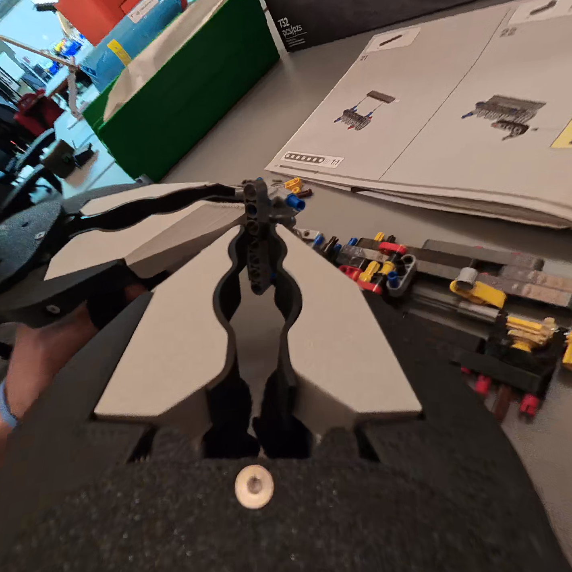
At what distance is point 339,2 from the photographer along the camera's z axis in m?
0.355

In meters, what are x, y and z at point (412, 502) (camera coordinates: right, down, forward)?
(0.018, 0.031, 0.052)

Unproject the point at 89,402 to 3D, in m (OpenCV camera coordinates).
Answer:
(-0.040, 0.023, 0.065)

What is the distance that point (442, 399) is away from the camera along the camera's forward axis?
0.232 feet

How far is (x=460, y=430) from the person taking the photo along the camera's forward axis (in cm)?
6.6

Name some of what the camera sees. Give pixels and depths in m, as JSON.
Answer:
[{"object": "table", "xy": [564, 483], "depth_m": 0.133}, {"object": "half-built chassis", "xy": [460, 299], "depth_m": 0.176}, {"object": "black beam", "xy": [255, 245], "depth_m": 0.145}]

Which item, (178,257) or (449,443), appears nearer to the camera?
(449,443)

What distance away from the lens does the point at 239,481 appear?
53 mm

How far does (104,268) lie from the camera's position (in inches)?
5.17

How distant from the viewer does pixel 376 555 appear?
47 mm

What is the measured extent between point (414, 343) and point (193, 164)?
1.372 feet

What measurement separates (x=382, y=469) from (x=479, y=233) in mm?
178

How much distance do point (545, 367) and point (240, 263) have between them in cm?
13.0

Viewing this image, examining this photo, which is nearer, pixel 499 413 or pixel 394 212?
pixel 499 413

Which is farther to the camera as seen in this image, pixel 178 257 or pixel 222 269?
pixel 178 257

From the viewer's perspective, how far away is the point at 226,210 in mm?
144

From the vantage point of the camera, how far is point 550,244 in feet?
0.570

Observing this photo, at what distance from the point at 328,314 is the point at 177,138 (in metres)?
0.437
